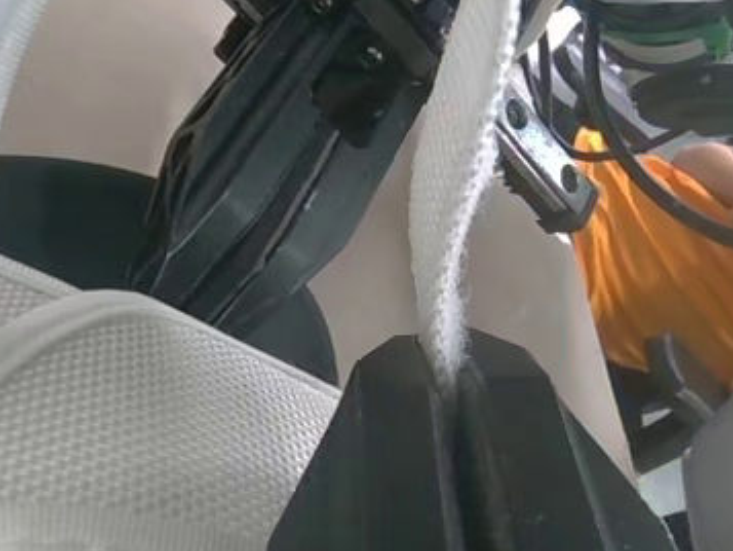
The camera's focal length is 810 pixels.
Q1. Nearer to camera: the surface at (206, 543), or the surface at (243, 167)?
A: the surface at (243, 167)
B: the surface at (206, 543)
A1. B

Q2. For this photo, is the surface at (668, 198) or the surface at (222, 241) closer to the camera?
A: the surface at (668, 198)
B: the surface at (222, 241)
A2. B

Q3. In the actual world, the surface at (243, 167) is how far from the surface at (397, 358)?
A: 2.5in
B: 9.8in
C: 1.2in
D: 4.9in
A3. A

Q4. Which is nearer to us in this shot, the surface at (173, 155) or the surface at (549, 280)?
A: the surface at (173, 155)
B: the surface at (549, 280)
A4. A

Q5. Report the depth value at the surface at (397, 358).
A: 0.9in
B: 6.3in
C: 1.7in
D: 3.3in
A5. D

Q6. From the surface at (222, 241), how far is the surface at (668, 198)?
A: 66.8in
B: 31.0in
C: 6.7in
D: 14.4in
A6. C

